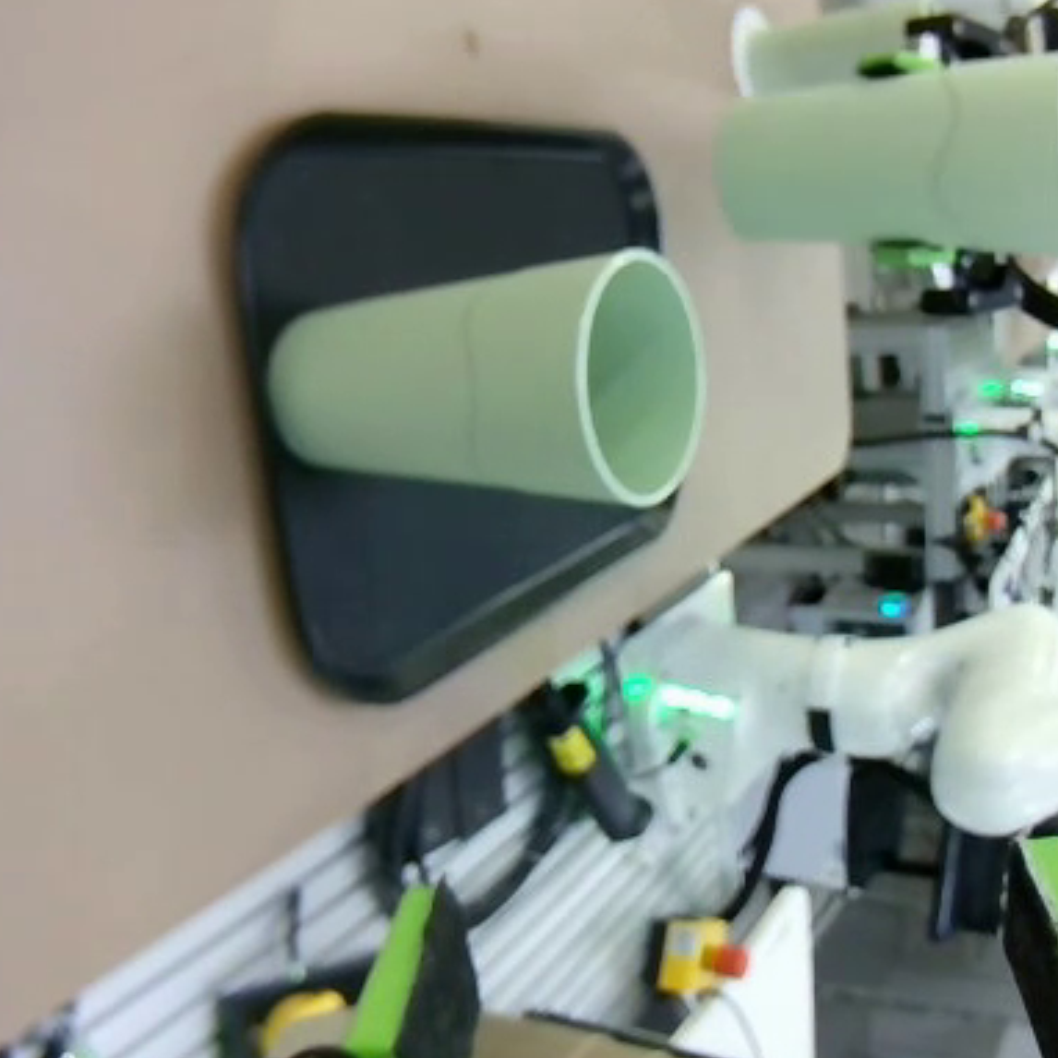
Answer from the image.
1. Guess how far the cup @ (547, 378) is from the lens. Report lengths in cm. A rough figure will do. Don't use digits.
Thirty-one centimetres
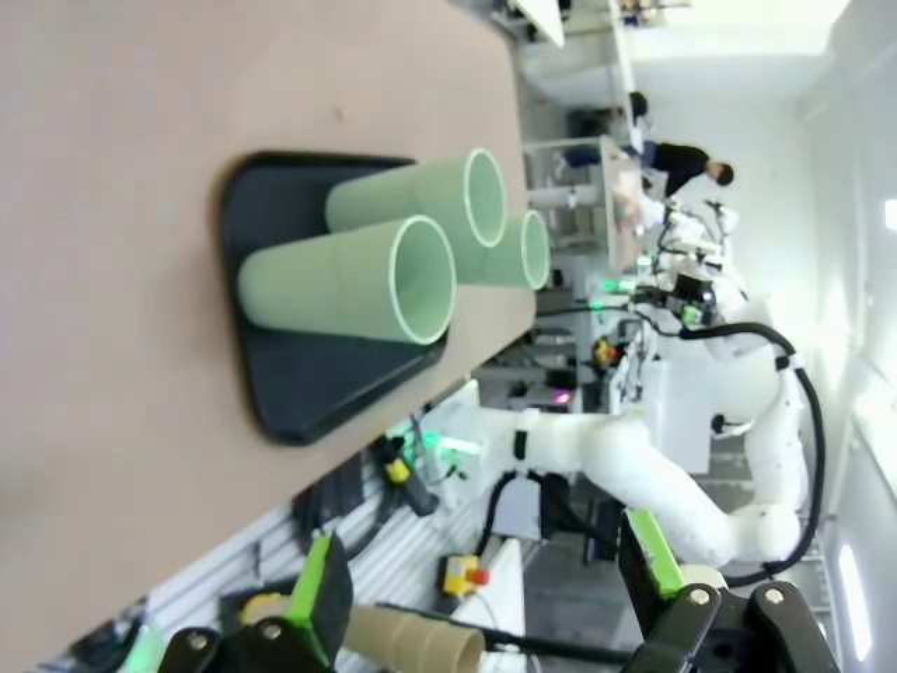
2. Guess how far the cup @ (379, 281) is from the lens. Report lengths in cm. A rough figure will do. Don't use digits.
Thirty-one centimetres
